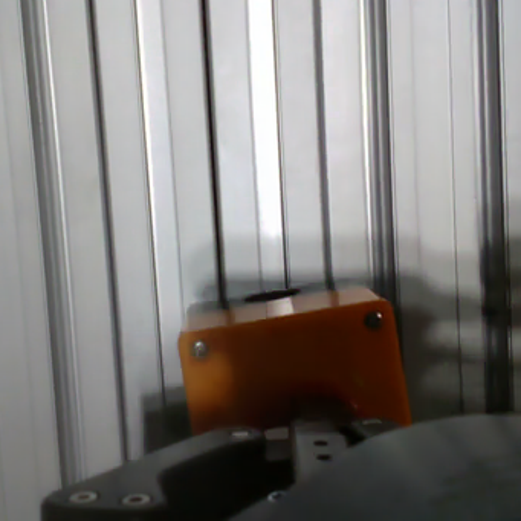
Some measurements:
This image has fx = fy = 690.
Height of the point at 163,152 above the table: 0.0cm
